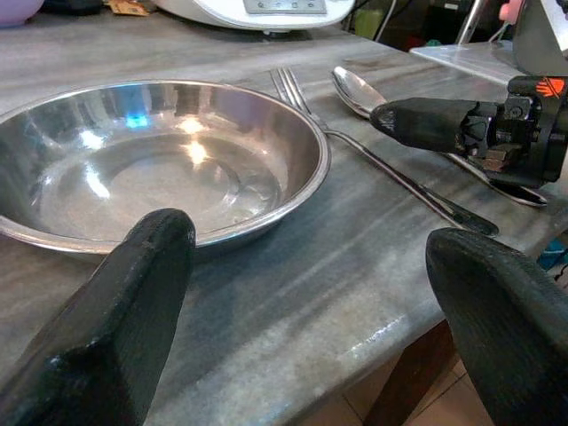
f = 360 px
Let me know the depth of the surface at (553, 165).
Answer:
approx. 19.0 cm
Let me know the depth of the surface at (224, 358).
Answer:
approx. 12.7 cm
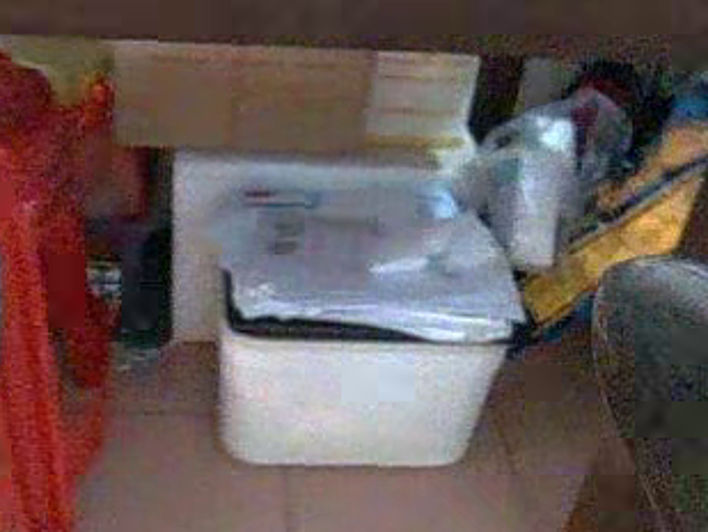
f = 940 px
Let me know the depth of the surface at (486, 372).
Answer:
approx. 105.8 cm
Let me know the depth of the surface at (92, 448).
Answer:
approx. 101.4 cm
